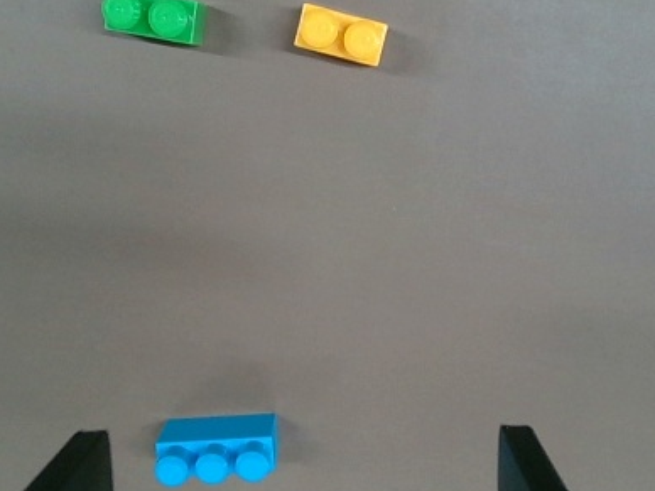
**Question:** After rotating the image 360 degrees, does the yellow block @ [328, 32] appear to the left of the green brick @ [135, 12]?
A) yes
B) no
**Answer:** B

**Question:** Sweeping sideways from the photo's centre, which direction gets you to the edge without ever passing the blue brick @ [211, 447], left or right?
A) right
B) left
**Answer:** A

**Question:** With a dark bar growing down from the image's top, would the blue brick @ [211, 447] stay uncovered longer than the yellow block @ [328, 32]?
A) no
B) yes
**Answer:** B

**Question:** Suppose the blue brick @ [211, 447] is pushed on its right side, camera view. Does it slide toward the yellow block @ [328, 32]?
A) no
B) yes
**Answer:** A

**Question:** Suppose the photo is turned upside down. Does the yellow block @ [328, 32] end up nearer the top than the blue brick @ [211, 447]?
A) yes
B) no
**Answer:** B

